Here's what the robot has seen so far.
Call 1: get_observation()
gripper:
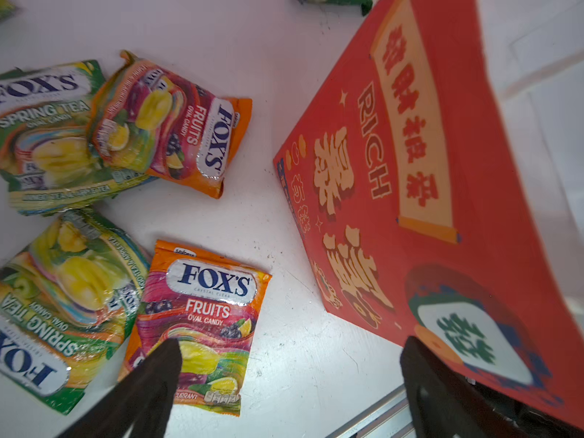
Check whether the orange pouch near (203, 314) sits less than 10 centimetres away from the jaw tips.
nope

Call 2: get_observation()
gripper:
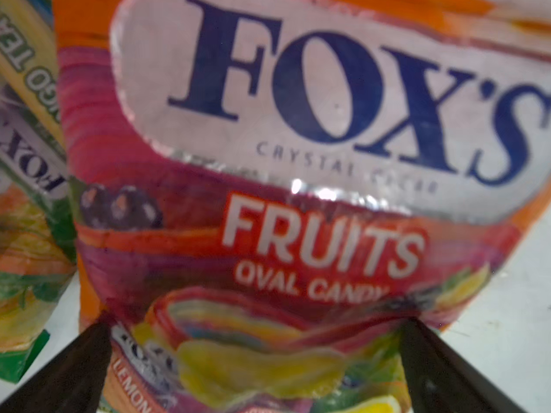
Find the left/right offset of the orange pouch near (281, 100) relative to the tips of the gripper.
right: 0.7 centimetres

